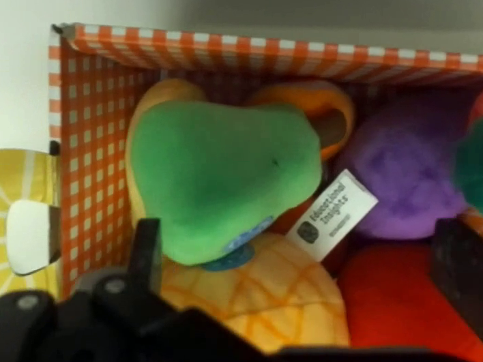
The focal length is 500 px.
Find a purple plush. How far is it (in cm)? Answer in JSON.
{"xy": [403, 162], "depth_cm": 22.0}
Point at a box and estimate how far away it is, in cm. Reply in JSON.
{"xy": [96, 148], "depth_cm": 23.9}
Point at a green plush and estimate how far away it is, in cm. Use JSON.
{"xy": [222, 169], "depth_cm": 18.7}
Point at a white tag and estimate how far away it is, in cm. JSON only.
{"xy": [331, 217], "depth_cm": 23.7}
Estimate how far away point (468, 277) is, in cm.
13.8
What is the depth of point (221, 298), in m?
0.198
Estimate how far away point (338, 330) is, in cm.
20.3
